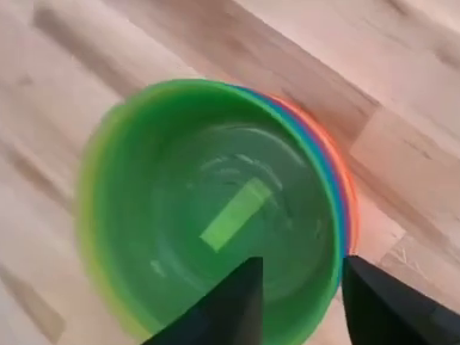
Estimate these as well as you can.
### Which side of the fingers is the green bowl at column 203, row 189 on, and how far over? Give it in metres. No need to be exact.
0.04 meters to the left

